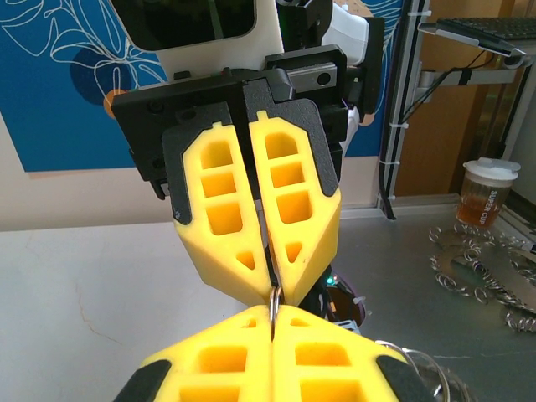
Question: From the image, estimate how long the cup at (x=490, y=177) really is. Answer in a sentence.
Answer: The span of the cup at (x=490, y=177) along its longest direction is 0.143 meters.

